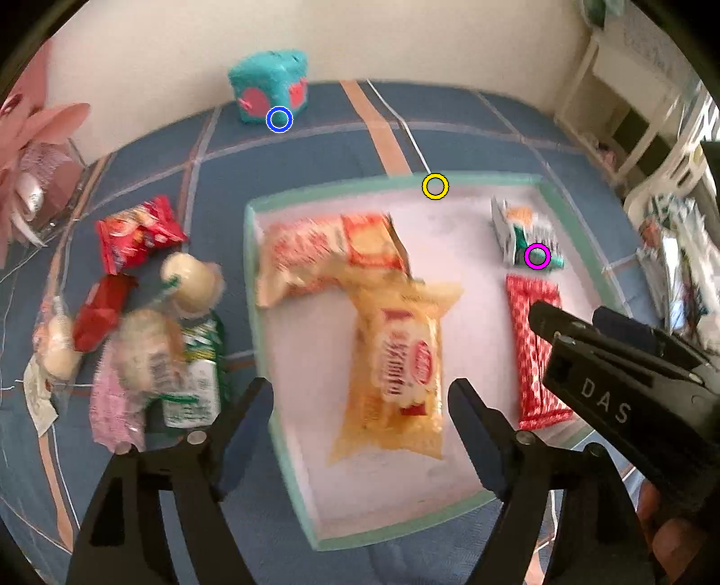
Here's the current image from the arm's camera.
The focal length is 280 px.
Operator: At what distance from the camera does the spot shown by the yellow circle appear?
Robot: The camera is 213mm from the spot shown by the yellow circle.
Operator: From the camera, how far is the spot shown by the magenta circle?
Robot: The spot shown by the magenta circle sits about 185mm away.
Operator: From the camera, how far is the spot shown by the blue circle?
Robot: 260mm, roughly.
